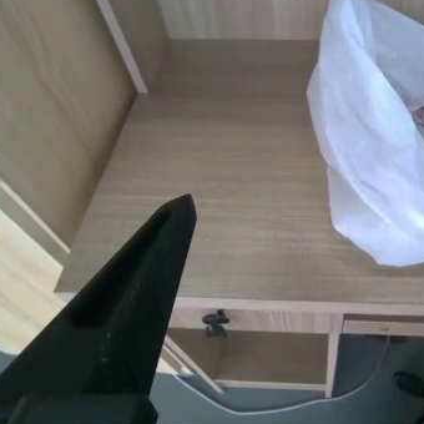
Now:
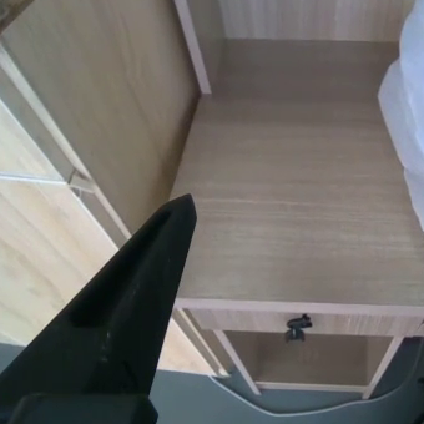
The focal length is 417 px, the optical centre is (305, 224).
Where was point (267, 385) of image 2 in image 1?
[229, 384]
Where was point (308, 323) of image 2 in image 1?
[224, 319]
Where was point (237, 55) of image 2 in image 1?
[178, 55]
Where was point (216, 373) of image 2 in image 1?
[178, 371]
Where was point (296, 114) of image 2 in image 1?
[228, 112]
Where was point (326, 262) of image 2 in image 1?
[238, 258]
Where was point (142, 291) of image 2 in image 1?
on the gripper
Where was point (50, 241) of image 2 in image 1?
out of view
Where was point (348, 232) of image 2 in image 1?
[264, 228]
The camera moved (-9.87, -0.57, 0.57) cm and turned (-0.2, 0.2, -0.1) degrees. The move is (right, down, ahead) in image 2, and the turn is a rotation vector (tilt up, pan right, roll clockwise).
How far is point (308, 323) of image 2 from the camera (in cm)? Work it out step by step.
Match in image 1: (224, 319)
Lens distortion: small
Corrected for the turn = (224, 319) rotated by (0.2, -0.2, 0.1) degrees = (222, 317)
Shift in x = 222 - 308 = -86 px
Pixels from centre = 222 - 305 = -83 px
Depth = (focal length * move right - pixels from centre * move ahead) / shift = (417 * (-9.87) - (-83) * 0.57) / (-86) = (-4115.79 - (-47.31)) / (-86) = -4068.48 / (-86) = 47.3 cm
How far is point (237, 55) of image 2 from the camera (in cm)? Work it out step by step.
Match in image 1: (178, 55)
Lens distortion: small
Corrected for the turn = (178, 55) rotated by (0.2, -0.2, 0.1) degrees = (177, 53)
Shift in x = 177 - 237 = -60 px
Pixels from centre = 177 - 305 = -128 px
Depth = (focal length * move right - pixels from centre * move ahead) / shift = (417 * (-9.87) - (-128) * 0.57) / (-60) = (-4115.79 - (-72.96)) / (-60) = -4042.83 / (-60) = 67.4 cm
